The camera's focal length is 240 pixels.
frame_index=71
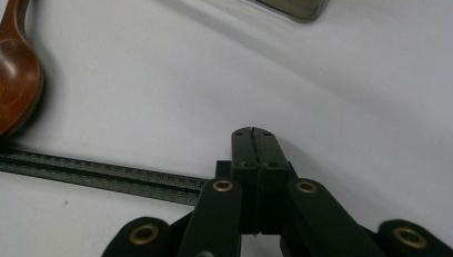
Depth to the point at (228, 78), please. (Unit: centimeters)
12.6
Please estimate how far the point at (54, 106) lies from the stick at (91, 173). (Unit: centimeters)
4.5
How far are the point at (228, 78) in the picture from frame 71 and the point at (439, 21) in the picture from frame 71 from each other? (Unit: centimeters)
12.1
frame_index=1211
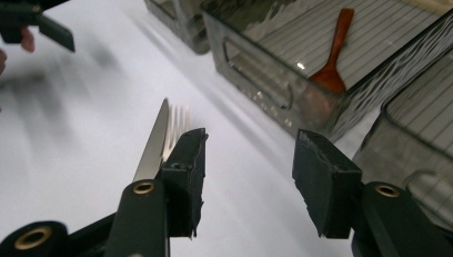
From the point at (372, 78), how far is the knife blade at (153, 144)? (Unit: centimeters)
18.4
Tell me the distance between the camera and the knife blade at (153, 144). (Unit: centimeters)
22.9
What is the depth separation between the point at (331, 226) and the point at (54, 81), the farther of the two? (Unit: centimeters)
23.8
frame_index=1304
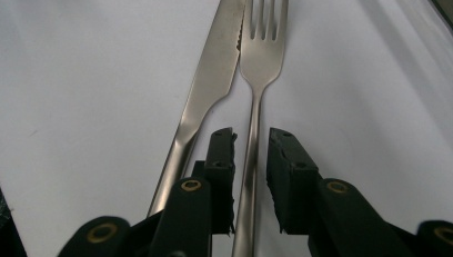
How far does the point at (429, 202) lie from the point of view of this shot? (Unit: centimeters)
12.0
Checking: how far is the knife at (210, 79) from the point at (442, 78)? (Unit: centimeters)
12.2
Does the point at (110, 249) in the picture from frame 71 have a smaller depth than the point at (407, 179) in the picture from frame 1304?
Yes
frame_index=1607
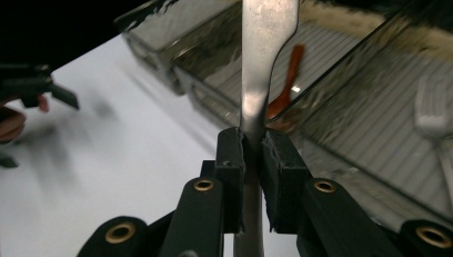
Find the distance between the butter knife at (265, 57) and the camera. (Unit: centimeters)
8.9
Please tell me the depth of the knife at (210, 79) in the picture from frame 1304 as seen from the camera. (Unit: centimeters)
13.3
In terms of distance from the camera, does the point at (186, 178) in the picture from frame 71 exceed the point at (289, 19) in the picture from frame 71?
No
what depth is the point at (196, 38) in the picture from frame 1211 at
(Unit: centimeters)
27.8
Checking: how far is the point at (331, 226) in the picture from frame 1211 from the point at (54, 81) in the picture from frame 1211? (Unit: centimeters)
36.0
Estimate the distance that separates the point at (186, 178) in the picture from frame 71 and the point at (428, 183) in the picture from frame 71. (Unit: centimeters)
10.5
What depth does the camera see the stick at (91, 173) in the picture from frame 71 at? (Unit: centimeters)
11.2
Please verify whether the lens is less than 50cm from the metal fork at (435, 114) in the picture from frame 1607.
Yes
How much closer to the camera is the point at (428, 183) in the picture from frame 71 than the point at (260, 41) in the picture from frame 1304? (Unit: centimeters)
2.9
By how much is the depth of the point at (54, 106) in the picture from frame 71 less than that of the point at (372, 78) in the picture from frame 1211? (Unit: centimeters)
2.1
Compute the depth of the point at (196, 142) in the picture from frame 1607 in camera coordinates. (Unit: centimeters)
28.8
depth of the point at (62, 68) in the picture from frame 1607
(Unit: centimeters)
49.7
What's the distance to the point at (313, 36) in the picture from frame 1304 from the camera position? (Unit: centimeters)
13.3
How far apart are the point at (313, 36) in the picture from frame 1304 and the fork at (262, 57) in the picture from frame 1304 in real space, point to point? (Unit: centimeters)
3.1
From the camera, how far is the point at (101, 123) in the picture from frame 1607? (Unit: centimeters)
35.4
